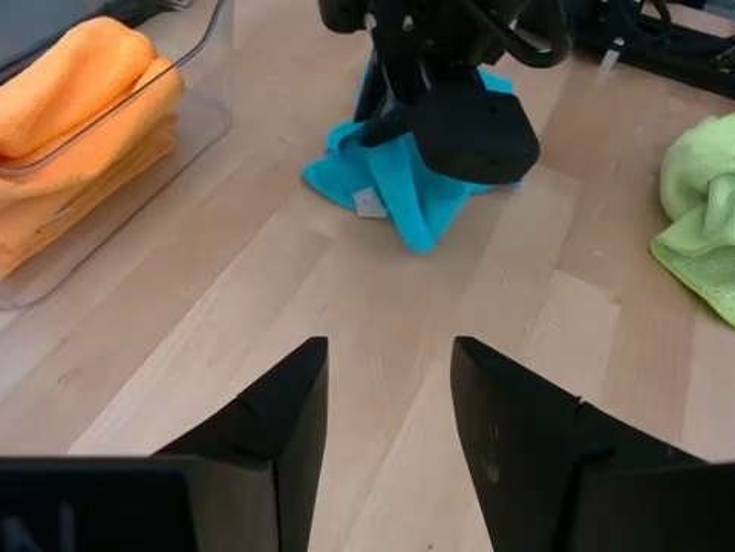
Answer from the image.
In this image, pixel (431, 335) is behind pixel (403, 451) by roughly 4.2 centimeters.
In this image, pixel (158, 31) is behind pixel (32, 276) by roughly 17.2 centimeters.
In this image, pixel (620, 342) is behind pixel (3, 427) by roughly 7.1 centimeters.
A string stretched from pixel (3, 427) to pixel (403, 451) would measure 20.5 centimeters.
